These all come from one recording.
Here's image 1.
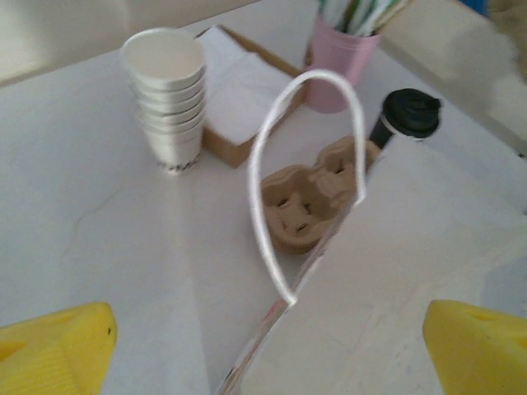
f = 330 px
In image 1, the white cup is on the left.
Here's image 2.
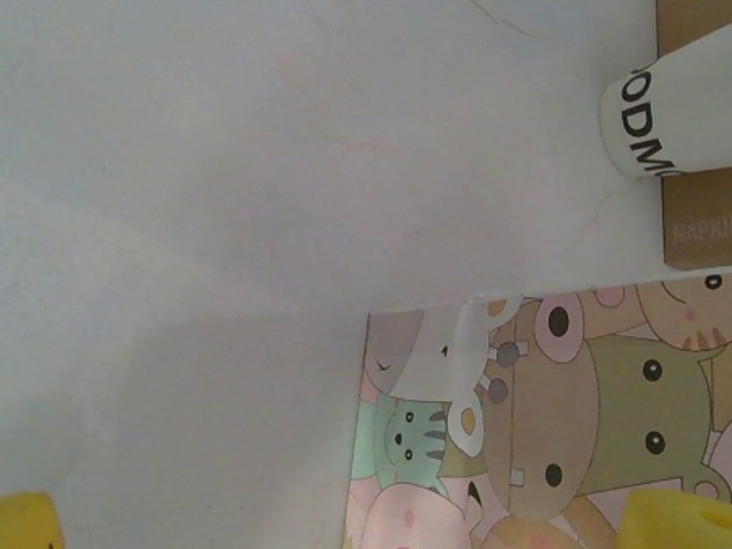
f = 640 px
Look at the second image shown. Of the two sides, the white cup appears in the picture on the right.
